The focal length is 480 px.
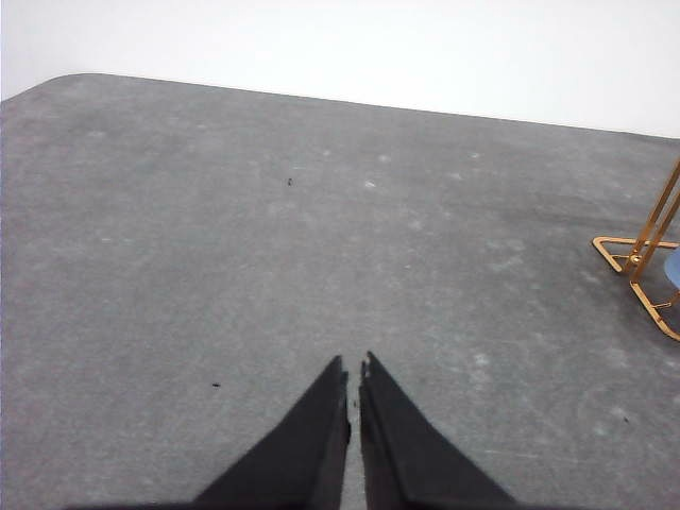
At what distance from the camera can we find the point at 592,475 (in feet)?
0.76

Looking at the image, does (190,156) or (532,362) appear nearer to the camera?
(532,362)

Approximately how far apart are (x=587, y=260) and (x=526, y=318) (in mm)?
109

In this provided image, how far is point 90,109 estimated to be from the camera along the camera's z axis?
1.865 feet

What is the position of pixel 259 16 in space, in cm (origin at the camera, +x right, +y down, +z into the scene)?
(-12.5, -31.6, 64.4)

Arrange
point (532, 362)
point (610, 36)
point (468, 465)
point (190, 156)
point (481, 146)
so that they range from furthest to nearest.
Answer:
point (610, 36), point (481, 146), point (190, 156), point (532, 362), point (468, 465)

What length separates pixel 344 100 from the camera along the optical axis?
0.70 metres

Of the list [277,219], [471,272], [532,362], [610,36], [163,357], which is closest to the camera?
[163,357]

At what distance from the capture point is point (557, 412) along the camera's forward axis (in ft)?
0.86

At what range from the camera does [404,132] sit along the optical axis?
2.039 feet

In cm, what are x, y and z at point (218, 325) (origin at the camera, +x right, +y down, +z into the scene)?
(-8.1, 4.3, 29.1)

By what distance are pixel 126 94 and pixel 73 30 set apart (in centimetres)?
13.4

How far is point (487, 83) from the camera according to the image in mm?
683

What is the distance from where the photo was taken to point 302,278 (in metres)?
0.34

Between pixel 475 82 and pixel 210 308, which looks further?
pixel 475 82

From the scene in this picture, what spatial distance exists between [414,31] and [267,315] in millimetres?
502

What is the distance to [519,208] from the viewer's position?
0.47 m

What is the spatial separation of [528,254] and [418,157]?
0.20m

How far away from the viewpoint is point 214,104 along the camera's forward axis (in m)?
0.63

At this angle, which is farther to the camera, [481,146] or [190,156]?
[481,146]

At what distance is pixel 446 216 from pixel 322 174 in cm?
13.3

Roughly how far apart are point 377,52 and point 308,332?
49.6 cm

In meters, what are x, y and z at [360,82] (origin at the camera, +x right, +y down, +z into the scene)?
(0.010, -0.244, 0.687)
